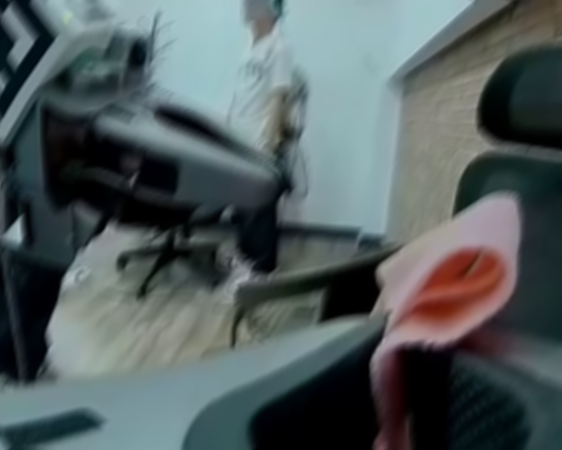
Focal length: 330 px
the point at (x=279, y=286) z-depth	0.9 metres.
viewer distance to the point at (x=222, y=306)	1.9 metres.
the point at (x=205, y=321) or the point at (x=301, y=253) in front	The point at (x=205, y=321).
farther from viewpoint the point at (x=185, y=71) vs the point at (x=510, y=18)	The point at (x=185, y=71).
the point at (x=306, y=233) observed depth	2.9 metres.
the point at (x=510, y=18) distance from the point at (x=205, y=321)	1.8 metres.
